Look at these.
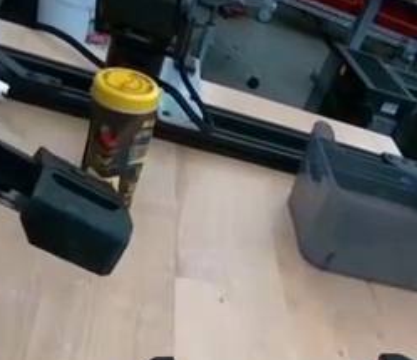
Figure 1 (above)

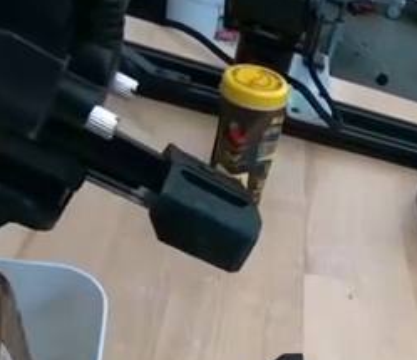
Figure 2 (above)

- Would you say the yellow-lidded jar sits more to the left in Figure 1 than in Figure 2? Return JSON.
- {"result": "yes"}
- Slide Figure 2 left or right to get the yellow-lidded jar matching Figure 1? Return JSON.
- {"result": "left"}
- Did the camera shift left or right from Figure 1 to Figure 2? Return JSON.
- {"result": "left"}
